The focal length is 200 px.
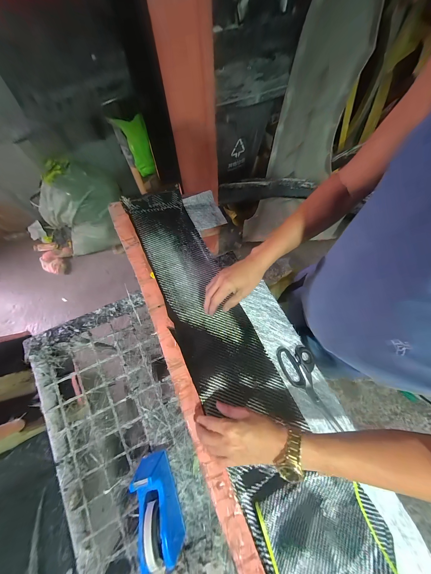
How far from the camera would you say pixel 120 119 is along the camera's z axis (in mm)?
907

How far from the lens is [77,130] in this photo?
1.064m

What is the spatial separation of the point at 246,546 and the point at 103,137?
1689 mm

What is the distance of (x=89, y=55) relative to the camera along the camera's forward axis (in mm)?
604

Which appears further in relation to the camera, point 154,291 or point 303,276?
point 303,276

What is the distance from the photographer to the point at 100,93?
742mm

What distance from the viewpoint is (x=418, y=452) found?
0.861ft

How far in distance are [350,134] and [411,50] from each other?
499mm

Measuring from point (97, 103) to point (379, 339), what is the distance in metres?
1.192

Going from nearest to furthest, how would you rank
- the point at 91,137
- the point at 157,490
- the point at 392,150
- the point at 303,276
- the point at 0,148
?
the point at 392,150
the point at 157,490
the point at 303,276
the point at 0,148
the point at 91,137

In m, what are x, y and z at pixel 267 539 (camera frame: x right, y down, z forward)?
(0.083, 0.403, 0.315)

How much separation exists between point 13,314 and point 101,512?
4.372 feet

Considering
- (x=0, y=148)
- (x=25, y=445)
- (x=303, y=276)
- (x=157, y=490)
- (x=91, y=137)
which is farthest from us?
(x=91, y=137)

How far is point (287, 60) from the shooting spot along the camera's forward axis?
0.867m

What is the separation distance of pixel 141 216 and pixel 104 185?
0.772 m

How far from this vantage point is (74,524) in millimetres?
412

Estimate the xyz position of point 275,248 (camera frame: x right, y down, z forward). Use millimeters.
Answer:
(117, -75, 385)

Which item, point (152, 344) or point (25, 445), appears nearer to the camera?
point (152, 344)

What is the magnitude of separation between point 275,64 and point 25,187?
1482 mm

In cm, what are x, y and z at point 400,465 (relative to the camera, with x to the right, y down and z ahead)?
(24.2, 23.4, 25.9)

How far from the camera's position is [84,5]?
517 mm

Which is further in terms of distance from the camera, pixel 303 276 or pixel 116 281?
pixel 116 281

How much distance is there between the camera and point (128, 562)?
402 mm
